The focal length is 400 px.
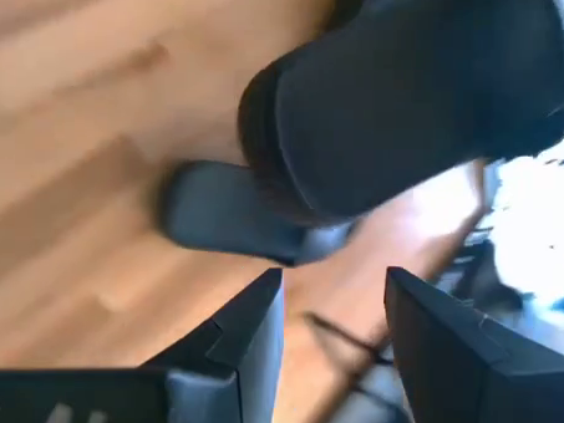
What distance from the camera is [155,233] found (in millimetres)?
376

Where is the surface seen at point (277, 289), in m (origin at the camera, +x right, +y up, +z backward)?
(-0.001, -0.017, -0.089)

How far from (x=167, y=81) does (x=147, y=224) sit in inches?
4.98

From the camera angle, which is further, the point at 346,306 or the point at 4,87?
the point at 346,306

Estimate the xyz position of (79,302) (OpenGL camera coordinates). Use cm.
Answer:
(-17.3, -7.8, -34.9)

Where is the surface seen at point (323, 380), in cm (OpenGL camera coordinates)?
(6.4, -26.1, -61.9)

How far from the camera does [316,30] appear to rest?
0.429m

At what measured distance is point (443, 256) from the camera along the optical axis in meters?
0.781

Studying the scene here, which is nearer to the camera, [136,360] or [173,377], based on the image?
[173,377]

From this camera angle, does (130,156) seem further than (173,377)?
Yes

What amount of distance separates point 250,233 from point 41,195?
179 millimetres

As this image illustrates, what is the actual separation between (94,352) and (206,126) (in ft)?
0.756

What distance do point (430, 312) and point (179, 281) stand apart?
36.0 centimetres

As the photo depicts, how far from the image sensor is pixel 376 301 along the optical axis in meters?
0.661

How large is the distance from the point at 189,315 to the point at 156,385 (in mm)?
412

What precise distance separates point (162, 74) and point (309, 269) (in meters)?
0.301

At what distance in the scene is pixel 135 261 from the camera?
37.1cm

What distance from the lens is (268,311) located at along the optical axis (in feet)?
0.253

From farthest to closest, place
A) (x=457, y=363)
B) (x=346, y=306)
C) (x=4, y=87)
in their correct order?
1. (x=346, y=306)
2. (x=4, y=87)
3. (x=457, y=363)

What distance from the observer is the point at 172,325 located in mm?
416

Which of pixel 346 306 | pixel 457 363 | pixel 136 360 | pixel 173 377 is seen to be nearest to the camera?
pixel 173 377

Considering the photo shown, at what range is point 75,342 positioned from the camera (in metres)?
0.357

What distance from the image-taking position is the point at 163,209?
0.369 metres
